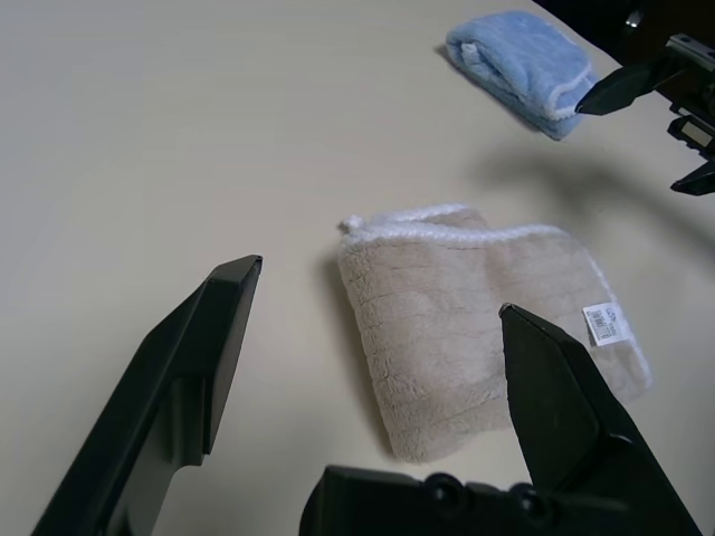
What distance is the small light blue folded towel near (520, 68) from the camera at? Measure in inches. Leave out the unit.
16.5
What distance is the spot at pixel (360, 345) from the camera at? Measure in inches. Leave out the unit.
9.8
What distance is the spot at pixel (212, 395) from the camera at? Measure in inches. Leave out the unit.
3.2
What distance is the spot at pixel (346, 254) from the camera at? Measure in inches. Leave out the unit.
9.6
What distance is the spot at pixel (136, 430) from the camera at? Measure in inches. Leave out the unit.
2.6
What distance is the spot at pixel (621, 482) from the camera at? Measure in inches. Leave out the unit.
3.0
